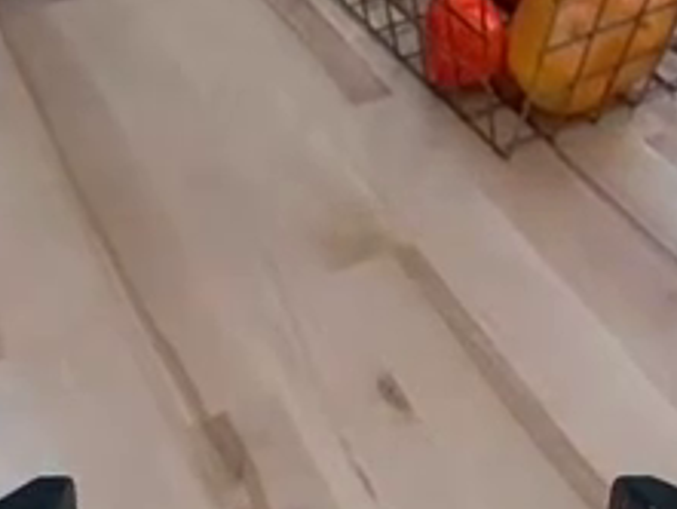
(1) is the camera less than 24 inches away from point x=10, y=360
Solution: Yes.
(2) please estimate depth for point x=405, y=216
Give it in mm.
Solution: 457
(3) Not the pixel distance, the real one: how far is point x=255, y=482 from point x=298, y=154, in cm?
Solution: 18.5
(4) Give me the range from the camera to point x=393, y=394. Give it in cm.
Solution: 38.6
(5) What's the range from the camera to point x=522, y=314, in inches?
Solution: 16.3
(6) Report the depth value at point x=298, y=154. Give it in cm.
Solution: 48.8
